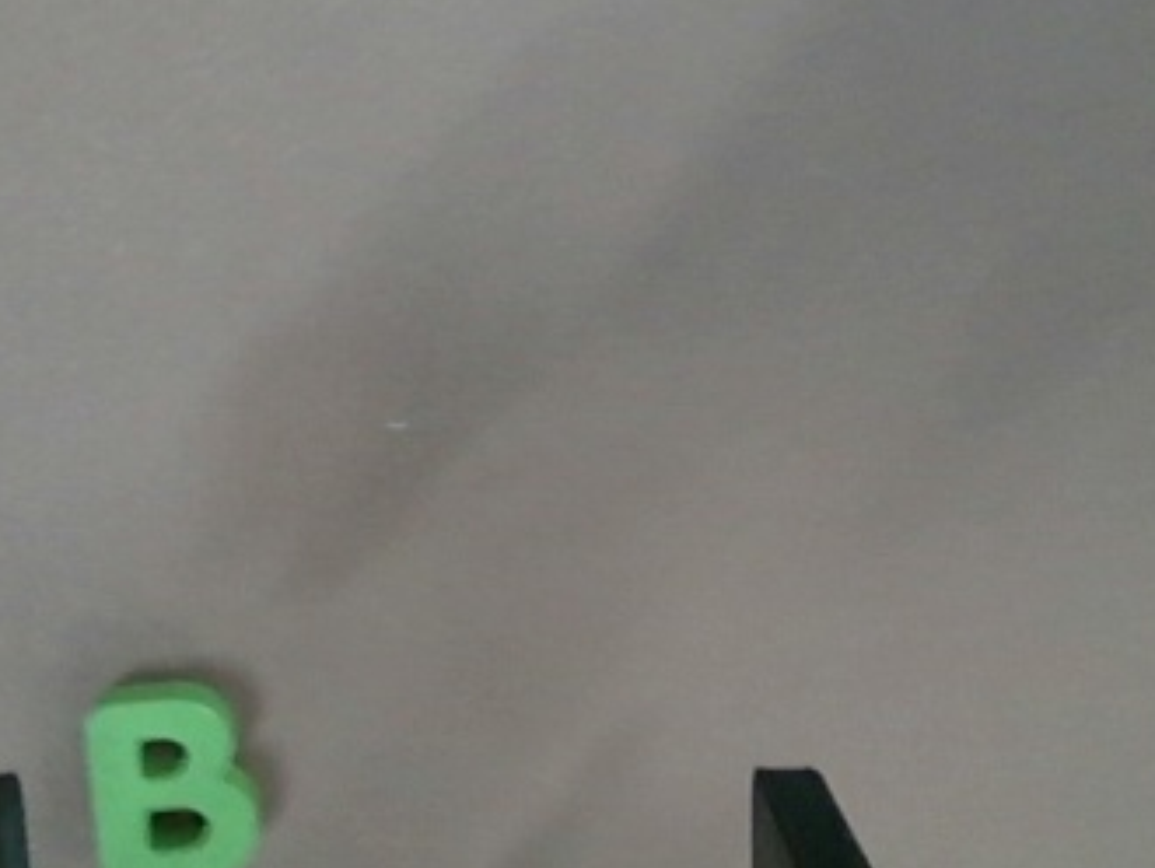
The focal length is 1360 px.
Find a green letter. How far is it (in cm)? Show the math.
Position in the image: (176, 806)
Opposite edges: (91, 793), (251, 777)
Span in pixels = sqrt((251 - 91)^2 + (793 - 777)^2) = 161 px
True span: about 2.5 cm
Depth = focal length * true span / span in pixels = 1360 * 2.5 / 161 = 21.1 cm
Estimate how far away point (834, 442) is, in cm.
22.1
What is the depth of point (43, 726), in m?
0.22
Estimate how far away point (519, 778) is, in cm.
22.3
